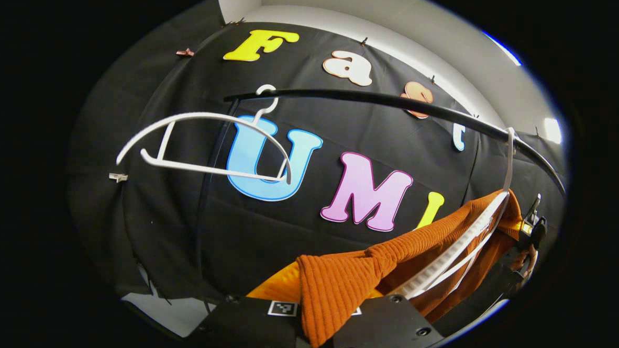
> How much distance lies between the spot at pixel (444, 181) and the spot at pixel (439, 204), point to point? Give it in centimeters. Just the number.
13.9
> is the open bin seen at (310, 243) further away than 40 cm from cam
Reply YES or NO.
No open bin in this image
